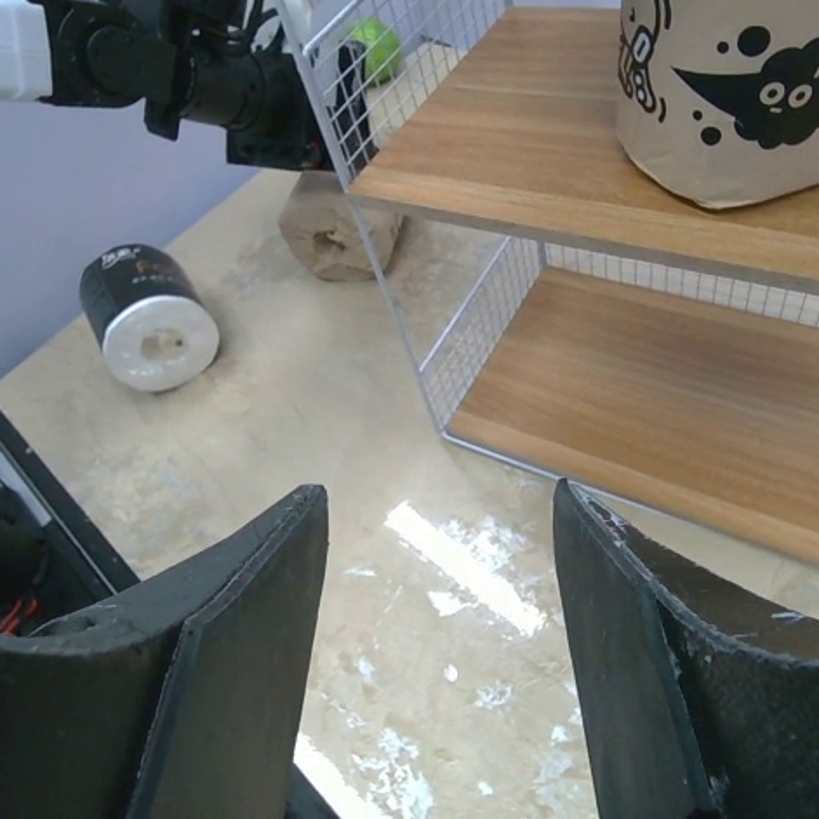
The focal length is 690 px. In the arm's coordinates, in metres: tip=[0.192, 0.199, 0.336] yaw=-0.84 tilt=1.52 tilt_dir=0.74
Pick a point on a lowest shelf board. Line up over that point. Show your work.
Lowest shelf board: at (720, 418)
Where the gripper would land: (563, 762)
Error right in the image ≈ 0.137 m
Error up in the image ≈ 0.217 m
Image right, in the arm's axes = (cos(yaw), sin(yaw)) = (cos(-0.84), sin(-0.84)) = (0.667, -0.745)
Image up, in the arm's axes = (-sin(yaw), cos(yaw)) = (0.745, 0.667)
Move = error right × image right + error up × image up = 0.137 × (0.667, -0.745) + 0.217 × (0.745, 0.667) = (0.253, 0.043) m
New position = tip + move = (0.192, 0.199) + (0.253, 0.043) = (0.445, 0.242) m
Distance to move = √(0.253² + 0.043²) = 0.257 m
Lined up before the move (within 0.02 m)? 0.257 ≥ 0.02, so no
